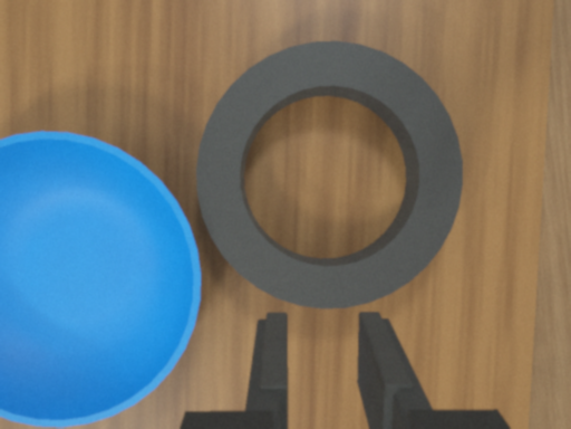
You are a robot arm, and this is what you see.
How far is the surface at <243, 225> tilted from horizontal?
0 deg
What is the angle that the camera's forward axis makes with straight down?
3 deg
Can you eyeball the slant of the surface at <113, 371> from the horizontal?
46 deg
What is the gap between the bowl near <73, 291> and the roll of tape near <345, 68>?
7 mm
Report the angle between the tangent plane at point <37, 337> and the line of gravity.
64 deg
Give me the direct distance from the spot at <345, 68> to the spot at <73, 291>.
159 mm
